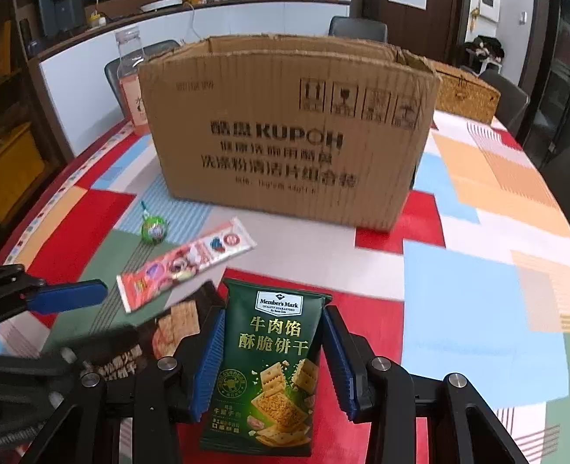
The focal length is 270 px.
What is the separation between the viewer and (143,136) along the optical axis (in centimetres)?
39.3

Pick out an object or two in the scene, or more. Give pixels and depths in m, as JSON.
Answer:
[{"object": "upright green cracker bag", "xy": [269, 371], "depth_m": 0.103}]

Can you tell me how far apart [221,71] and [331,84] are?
0.075 meters

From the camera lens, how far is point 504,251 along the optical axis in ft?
0.754

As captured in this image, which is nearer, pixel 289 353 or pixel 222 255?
pixel 289 353

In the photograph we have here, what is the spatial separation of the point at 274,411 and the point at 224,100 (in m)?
0.194

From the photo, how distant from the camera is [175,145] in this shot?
21.7 centimetres

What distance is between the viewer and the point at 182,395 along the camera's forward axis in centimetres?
6.4

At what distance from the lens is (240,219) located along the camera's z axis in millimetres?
257

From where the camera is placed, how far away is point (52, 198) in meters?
0.290

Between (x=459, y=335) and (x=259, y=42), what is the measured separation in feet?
1.162

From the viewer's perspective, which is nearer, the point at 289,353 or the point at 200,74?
the point at 289,353

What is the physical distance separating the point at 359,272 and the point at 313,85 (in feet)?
0.489

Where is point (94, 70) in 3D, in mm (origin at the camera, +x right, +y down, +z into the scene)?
(-728, -640, 710)

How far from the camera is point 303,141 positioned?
0.625ft

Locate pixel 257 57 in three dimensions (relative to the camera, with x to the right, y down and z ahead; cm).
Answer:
(-1.7, -11.3, 14.8)

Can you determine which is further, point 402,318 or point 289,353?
point 402,318

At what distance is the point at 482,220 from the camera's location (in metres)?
0.261
